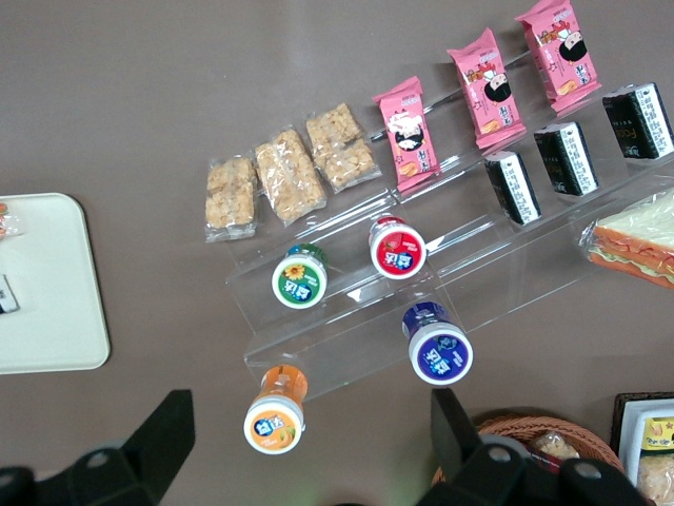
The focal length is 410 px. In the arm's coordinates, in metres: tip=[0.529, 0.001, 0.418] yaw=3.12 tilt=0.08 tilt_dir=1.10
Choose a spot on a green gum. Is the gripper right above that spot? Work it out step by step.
Green gum: pixel (299, 280)
Spot straight below the gripper: (346, 231)
Gap right in the image ≈ -0.042 m
Gap up in the image ≈ -0.025 m
Image right, in the arm's axes = (cos(yaw), sin(yaw)) = (cos(3.12), sin(3.12)) = (-1.000, 0.022)
Image up, in the arm's axes = (-sin(yaw), cos(yaw)) = (-0.022, -1.000)
Move = gap right × image right + gap up × image up = -0.042 × (-1.000, 0.022) + (-0.025) × (-0.022, -1.000) = (0.043, 0.024) m
Goal = tip + move = (0.529, 0.001) + (0.043, 0.024) = (0.572, 0.025) m
Distance to move = √(0.043² + 0.024²) = 0.049 m
Lined up (within 0.02 m)? 0.049 ≥ 0.02, so no
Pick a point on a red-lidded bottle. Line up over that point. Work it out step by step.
Red-lidded bottle: pixel (397, 250)
Spot straight below the gripper: (346, 231)
Gap right in the image ≈ 0.056 m
Gap up in the image ≈ 0.005 m (measured parallel to the ground, though from here the point appears below the landing spot)
Image right, in the arm's axes = (cos(yaw), sin(yaw)) = (cos(3.12), sin(3.12)) = (-1.000, 0.022)
Image up, in the arm's axes = (-sin(yaw), cos(yaw)) = (-0.022, -1.000)
Move = gap right × image right + gap up × image up = 0.056 × (-1.000, 0.022) + 0.005 × (-0.022, -1.000) = (-0.056, -0.004) m
Goal = tip + move = (0.529, 0.001) + (-0.056, -0.004) = (0.473, -0.003) m
Distance to move = √((-0.056)² + (-0.004)²) = 0.056 m
Lined up to begin with (within 0.02 m)? 0.056 ≥ 0.02, so no
